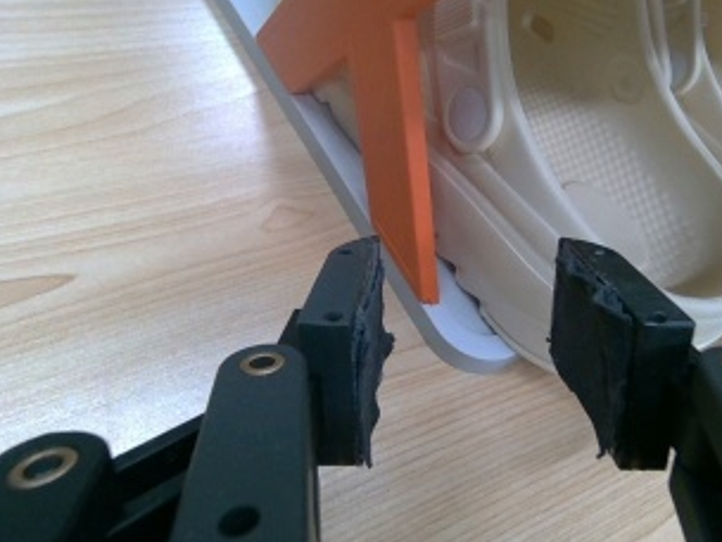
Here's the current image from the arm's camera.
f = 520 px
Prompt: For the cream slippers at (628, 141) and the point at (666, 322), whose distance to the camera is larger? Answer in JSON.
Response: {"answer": "cream slippers at (628, 141)"}

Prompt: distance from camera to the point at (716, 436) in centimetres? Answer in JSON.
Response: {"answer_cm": 6.0}

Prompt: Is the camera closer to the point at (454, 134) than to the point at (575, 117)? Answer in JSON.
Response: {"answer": true}

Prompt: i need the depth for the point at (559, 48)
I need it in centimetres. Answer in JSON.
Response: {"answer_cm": 20.8}

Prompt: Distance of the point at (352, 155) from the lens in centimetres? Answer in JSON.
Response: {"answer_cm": 21.1}

